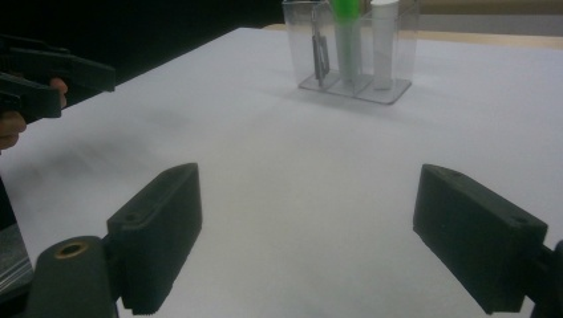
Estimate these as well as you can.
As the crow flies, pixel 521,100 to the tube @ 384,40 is 14.0 cm.
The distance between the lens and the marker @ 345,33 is 28.1 cm.
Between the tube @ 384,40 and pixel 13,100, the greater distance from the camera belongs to the tube @ 384,40.
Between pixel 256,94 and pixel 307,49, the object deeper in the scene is pixel 256,94.
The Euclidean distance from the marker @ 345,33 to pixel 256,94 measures 14.1 cm.
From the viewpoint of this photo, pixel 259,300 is 16.9 cm away.
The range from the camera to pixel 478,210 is 7.1 cm.
